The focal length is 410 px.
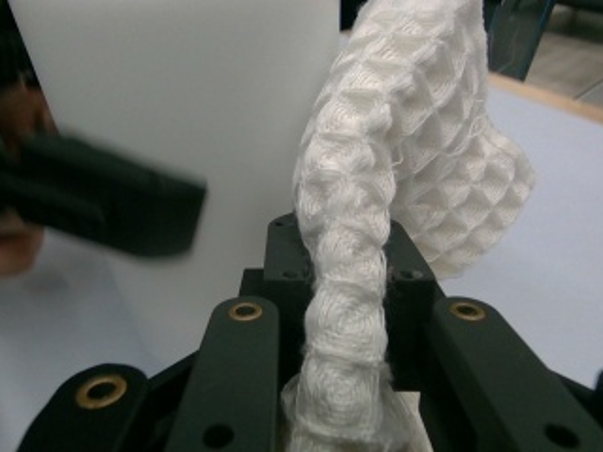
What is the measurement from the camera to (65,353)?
0.183 metres

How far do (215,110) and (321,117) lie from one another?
1.62 inches

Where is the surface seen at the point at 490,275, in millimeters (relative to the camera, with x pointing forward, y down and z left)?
(223, 27, -103)

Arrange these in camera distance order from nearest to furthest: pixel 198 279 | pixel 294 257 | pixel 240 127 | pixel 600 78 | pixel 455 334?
1. pixel 455 334
2. pixel 294 257
3. pixel 240 127
4. pixel 198 279
5. pixel 600 78

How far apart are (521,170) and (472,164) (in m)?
0.031

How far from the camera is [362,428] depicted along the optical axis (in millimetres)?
69

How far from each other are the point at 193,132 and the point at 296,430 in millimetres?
84

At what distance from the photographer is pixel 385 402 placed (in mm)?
77

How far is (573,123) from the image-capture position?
0.358 m

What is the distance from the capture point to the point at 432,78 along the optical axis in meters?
0.103

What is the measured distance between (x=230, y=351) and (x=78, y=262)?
197 mm

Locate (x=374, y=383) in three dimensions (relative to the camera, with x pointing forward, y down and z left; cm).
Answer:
(7.2, 2.8, -1.3)

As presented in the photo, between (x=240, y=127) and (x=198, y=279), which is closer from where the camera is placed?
(x=240, y=127)

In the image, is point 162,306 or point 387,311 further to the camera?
point 162,306

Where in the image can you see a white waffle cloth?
(409,153)

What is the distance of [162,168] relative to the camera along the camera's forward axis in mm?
123

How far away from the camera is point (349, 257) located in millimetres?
77

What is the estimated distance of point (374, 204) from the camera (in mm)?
82
